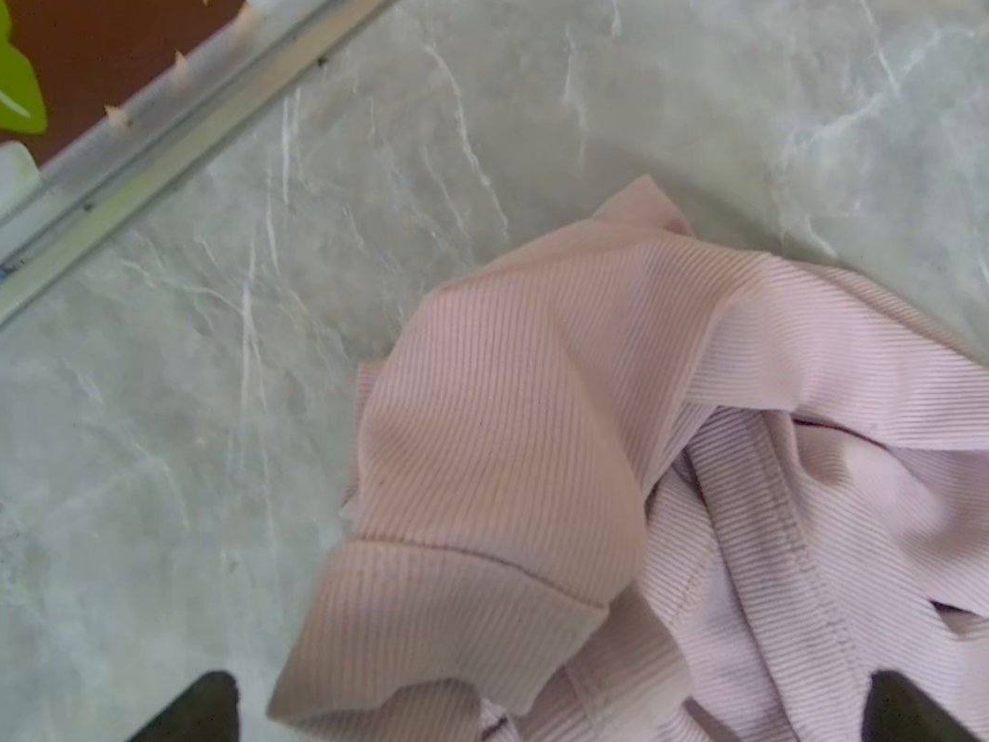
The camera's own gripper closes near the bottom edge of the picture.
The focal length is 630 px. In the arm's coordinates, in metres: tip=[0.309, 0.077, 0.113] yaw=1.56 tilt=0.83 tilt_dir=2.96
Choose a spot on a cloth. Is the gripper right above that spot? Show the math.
Cloth: at (698, 488)
Going straight down, the gripper lands at: (520, 697)
Gap right in the picture ~ 0.065 m
Gap up in the picture ~ 0.046 m
Picture right, in the arm's axes = (cos(yaw), sin(yaw)) = (cos(1.56), sin(1.56)) = (0.011, 1.000)
Picture up, in the arm's axes = (-sin(yaw), cos(yaw)) = (-1.000, 0.011)
Move = gap right * picture right + gap up * picture up = 0.065 * (0.011, 1.000) + 0.046 * (-1.000, 0.011) = (-0.045, 0.066) m
Target = tip + move = (0.309, 0.077) + (-0.045, 0.066) = (0.264, 0.143) m
Length of the move = sqrt((-0.045)**2 + 0.066**2) = 0.080 m
Lined up (within 0.02 m)? 0.080 >= 0.02, so no
